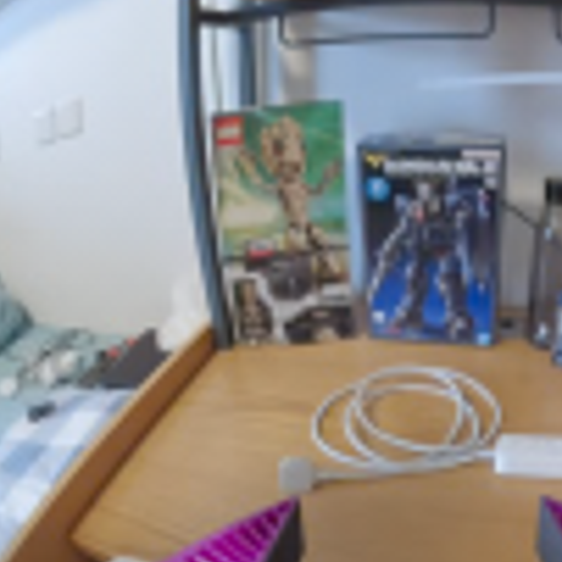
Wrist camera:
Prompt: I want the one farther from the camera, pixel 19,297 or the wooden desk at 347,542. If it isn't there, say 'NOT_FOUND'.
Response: pixel 19,297

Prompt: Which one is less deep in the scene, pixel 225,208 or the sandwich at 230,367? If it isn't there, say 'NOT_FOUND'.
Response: NOT_FOUND

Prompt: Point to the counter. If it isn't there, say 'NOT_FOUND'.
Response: 431,559

